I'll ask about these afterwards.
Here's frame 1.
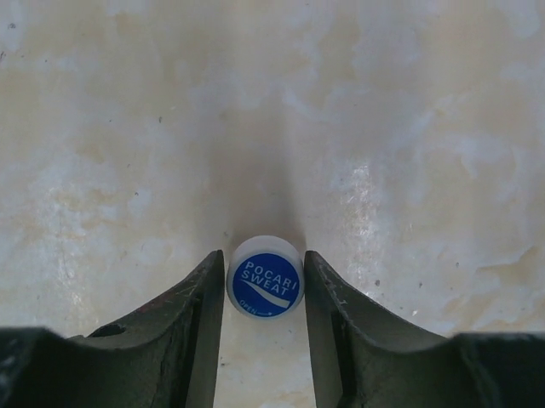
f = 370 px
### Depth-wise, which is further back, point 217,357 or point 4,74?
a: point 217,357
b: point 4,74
b

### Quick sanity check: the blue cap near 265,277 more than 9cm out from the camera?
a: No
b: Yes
b

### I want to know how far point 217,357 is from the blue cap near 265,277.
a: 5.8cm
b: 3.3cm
b

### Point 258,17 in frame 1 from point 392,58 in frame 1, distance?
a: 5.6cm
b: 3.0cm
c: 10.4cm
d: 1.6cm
a

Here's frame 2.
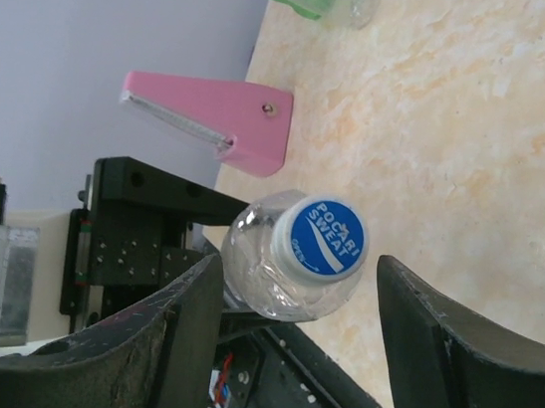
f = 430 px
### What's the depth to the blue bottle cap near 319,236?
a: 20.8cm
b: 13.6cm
b

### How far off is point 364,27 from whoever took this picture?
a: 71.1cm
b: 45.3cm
b

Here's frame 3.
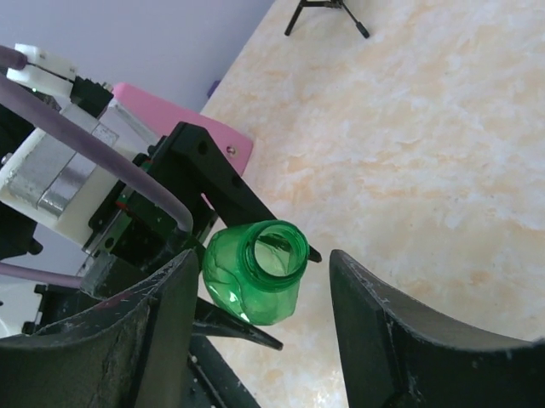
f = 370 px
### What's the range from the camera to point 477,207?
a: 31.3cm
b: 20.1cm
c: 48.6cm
a

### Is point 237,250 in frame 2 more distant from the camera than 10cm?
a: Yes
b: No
a

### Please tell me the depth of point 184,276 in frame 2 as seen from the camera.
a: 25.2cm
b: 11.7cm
b

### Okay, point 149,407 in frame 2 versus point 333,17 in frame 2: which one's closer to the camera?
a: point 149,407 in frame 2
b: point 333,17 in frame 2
a

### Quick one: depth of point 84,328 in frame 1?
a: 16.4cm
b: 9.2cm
a

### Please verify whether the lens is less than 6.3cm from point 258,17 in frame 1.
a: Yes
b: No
b

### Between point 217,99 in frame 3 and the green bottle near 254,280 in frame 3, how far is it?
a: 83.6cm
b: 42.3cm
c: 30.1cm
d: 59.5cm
d

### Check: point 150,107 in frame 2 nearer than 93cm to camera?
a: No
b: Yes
b

